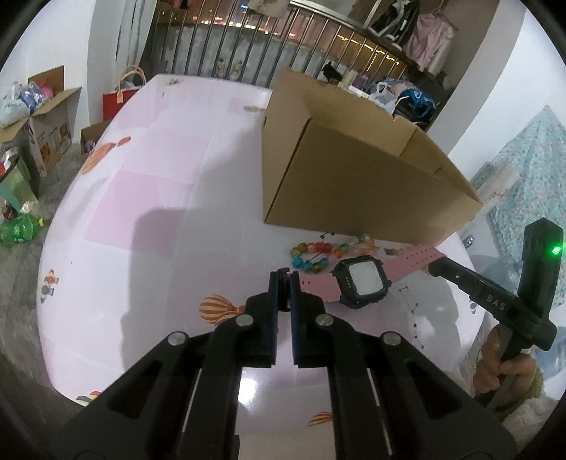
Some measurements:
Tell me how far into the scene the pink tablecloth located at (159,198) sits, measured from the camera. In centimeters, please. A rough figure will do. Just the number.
19
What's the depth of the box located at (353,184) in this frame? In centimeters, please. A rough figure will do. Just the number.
18
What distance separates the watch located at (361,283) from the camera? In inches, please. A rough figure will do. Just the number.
7
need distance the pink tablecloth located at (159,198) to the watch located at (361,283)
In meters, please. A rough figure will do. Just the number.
0.20
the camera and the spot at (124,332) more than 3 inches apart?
yes
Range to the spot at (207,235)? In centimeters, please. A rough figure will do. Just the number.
18
